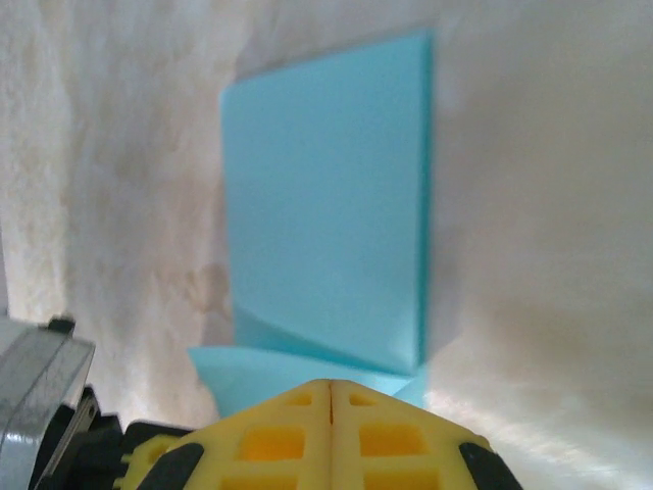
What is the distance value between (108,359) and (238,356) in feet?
0.60

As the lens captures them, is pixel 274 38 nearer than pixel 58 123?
Yes

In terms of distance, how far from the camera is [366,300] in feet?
0.45

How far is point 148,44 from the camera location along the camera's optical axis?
215 mm

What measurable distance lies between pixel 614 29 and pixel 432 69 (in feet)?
0.14

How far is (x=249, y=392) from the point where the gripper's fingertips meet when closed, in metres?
0.10

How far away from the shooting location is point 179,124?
0.20 meters

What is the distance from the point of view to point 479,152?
0.345 ft

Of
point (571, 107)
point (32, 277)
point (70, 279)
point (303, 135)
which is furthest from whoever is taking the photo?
point (32, 277)

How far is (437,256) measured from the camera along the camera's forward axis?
11.7 cm

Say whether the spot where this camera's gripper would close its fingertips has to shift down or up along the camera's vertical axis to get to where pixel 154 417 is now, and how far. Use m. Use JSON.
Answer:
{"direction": "down", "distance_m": 0.077}

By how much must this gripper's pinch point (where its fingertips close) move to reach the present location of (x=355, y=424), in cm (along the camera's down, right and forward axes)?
(-0.5, 0.4, -2.3)

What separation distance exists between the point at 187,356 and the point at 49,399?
103 millimetres

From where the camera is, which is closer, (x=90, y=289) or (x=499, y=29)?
(x=499, y=29)

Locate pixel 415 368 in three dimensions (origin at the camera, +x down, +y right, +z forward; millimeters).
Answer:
(37, 28, 125)

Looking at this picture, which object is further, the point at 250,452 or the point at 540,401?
the point at 540,401

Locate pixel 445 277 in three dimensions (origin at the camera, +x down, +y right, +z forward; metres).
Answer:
(0.008, 0.034, 0.116)

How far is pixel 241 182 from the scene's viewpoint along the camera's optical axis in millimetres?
174

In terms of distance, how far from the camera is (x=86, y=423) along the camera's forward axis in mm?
193

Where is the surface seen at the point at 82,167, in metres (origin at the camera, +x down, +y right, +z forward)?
(-0.062, -0.188, 0.305)

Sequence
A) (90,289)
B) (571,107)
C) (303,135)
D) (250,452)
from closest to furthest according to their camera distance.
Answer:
(250,452) < (571,107) < (303,135) < (90,289)

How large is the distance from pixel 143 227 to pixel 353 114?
0.17 metres

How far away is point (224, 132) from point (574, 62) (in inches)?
5.31

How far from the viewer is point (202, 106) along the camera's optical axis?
0.19 metres

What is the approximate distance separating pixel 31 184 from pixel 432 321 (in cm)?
45.3

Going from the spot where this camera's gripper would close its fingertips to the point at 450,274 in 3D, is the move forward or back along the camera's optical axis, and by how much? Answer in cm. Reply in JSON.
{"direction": "forward", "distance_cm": 2.1}

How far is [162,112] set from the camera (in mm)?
214
